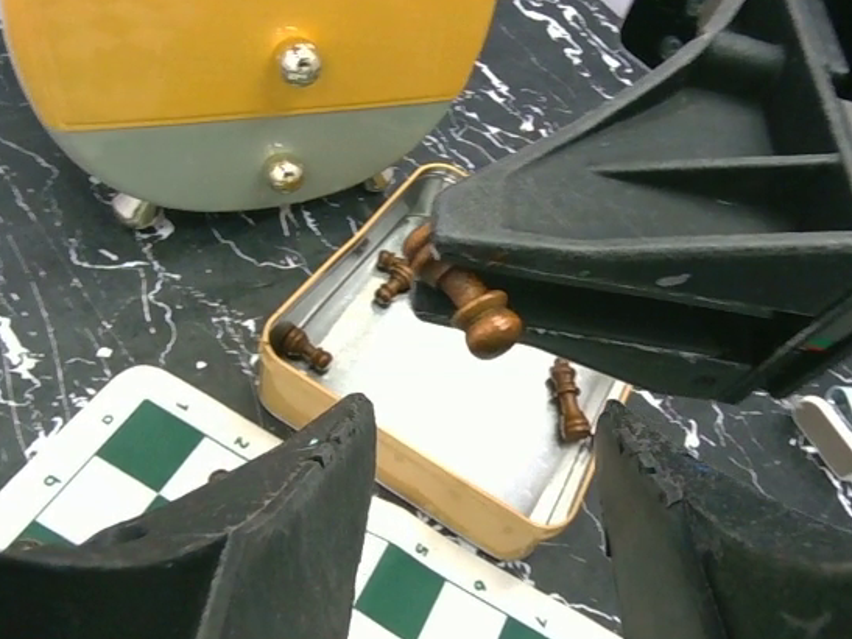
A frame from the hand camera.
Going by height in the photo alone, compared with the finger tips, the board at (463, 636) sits lower.
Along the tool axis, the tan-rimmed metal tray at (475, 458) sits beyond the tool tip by 11.2 centimetres.
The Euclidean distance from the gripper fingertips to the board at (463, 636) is 23.5 centimetres.
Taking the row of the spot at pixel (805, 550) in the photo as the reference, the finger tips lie above it.
